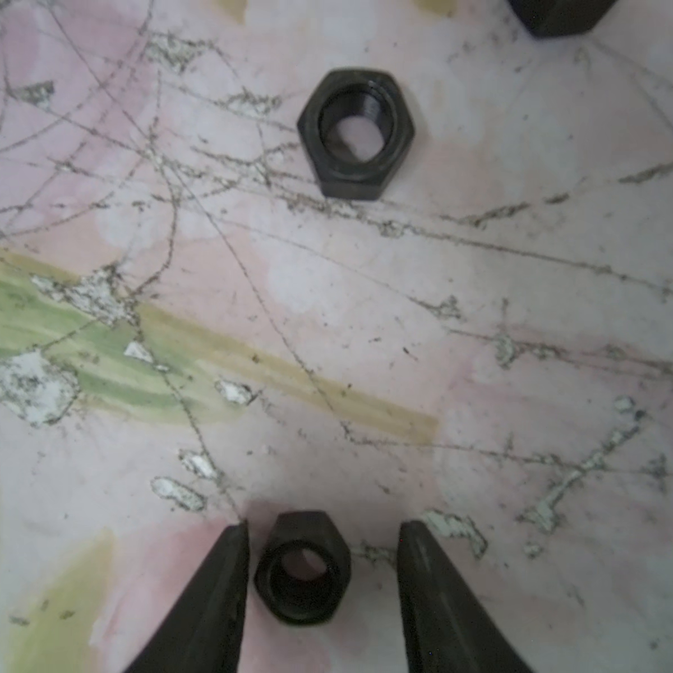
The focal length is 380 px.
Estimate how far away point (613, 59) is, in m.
0.091
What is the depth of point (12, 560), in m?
0.103
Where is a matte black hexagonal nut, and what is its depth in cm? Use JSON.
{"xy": [355, 92], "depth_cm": 8.3}
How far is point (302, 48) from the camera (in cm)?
9.5
